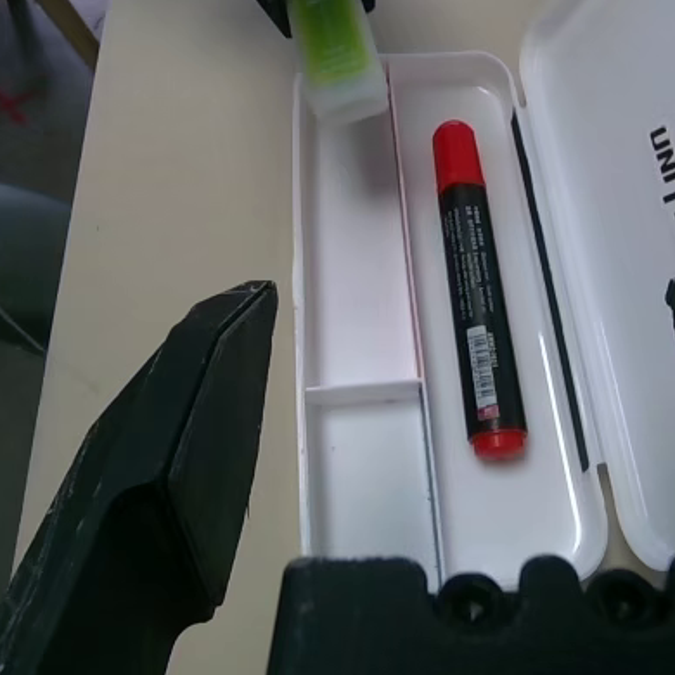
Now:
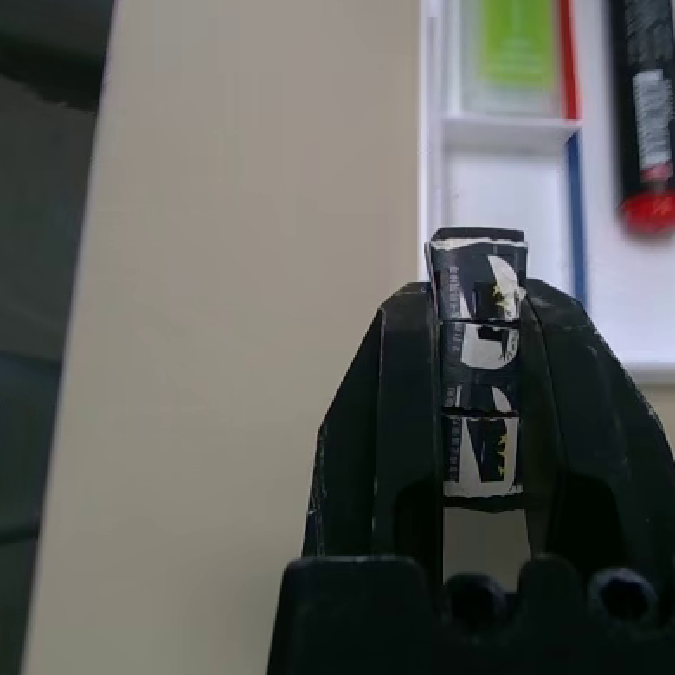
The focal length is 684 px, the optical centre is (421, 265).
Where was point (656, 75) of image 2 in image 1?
[481, 329]
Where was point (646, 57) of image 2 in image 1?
[474, 314]
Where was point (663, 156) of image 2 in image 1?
[492, 398]
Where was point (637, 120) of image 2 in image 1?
[472, 366]
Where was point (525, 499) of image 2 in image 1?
on the gripper
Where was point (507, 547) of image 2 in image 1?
out of view
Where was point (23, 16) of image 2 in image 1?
[13, 294]
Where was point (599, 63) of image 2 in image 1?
[445, 317]
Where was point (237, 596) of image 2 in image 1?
out of view
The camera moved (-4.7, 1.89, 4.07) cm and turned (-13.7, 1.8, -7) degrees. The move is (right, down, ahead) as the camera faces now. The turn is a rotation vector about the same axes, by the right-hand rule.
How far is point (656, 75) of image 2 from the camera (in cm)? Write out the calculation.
Match in image 1: (481, 329)
Lens distortion: small
Corrected for the turn = (481, 329) rotated by (13.7, -1.8, 7) degrees = (461, 171)
Shift in x = 461 − 656 = -195 px
Pixels from centre = 461 − 421 = 40 px
Depth = (focal length × move right − pixels from centre × move ahead) / shift = (684 × (-4.7) − 40 × 4.07) / (-195) = (-3214.8 − 162.8) / (-195) = -3377.6 / (-195) = 17.3 cm
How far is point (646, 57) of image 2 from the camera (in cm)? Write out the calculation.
Match in image 1: (474, 314)
Lens distortion: small
Corrected for the turn = (474, 314) rotated by (13.7, -1.8, 7) degrees = (456, 155)
Shift in x = 456 − 646 = -190 px
Pixels from centre = 456 − 421 = 35 px
Depth = (focal length × move right − pixels from centre × move ahead) / shift = (684 × (-4.7) − 35 × 4.07) / (-190) = (-3214.8 − 142.45) / (-190) = -3357.25 / (-190) = 17.7 cm
